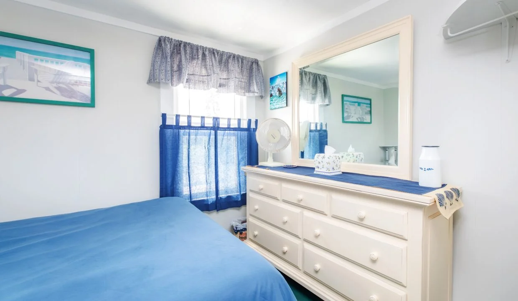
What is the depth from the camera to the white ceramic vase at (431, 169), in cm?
137.4
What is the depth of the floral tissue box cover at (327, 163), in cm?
192.4
